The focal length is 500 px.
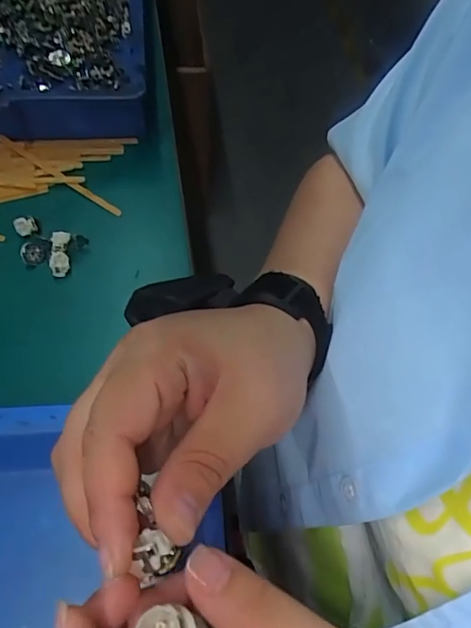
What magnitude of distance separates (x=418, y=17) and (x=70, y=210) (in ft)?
6.53

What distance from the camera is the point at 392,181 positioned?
0.23 m

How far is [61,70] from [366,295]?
39.5 cm

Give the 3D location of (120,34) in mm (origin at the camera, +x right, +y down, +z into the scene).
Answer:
(-107, -259, 497)

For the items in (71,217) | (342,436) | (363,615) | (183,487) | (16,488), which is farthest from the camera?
(71,217)

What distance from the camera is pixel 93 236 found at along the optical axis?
382 mm

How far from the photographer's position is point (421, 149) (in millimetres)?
214

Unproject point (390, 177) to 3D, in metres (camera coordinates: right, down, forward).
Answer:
(0.071, -0.062, 0.233)

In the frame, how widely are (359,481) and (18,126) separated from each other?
1.239 feet

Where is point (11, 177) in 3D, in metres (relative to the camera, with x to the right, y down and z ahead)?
(-0.176, -0.105, 0.408)

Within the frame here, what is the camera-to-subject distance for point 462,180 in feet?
0.60

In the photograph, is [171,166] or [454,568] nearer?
[454,568]

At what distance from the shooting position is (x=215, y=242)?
3.911 feet

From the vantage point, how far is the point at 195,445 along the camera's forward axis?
166 millimetres

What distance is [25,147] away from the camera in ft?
1.40

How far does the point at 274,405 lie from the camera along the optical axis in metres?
0.18

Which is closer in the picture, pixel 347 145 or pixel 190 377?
pixel 190 377

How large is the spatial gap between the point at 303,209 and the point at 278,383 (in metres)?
0.18

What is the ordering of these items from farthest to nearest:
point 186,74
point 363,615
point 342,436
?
point 186,74 > point 363,615 > point 342,436

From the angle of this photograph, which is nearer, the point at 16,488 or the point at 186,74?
the point at 16,488

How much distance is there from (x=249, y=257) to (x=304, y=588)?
0.99 m

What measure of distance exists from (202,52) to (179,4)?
0.09 m

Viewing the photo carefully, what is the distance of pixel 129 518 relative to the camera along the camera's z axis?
0.476 ft
